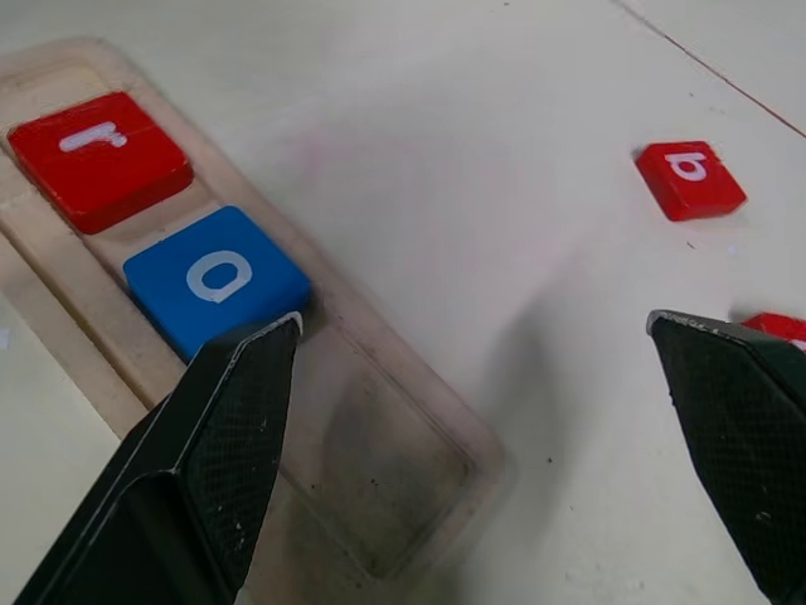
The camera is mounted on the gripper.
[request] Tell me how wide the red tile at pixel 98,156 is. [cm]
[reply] Something like 3.4 centimetres.
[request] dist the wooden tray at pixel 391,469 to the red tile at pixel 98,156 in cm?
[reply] They're about 10.7 centimetres apart.
